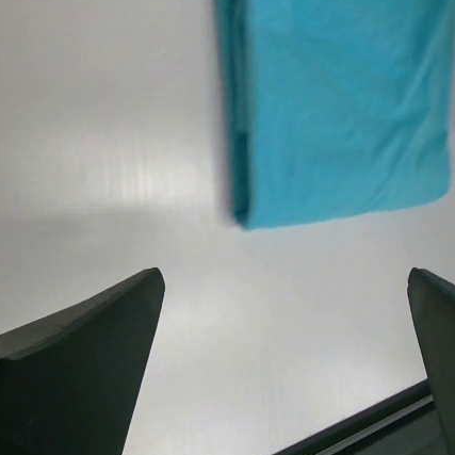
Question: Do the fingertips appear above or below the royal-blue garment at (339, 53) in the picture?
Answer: below

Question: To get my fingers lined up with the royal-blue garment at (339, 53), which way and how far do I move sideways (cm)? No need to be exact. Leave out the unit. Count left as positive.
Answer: -5

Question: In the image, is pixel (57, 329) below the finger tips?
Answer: yes

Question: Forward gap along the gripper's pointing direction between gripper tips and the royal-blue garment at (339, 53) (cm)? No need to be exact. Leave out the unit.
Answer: 22

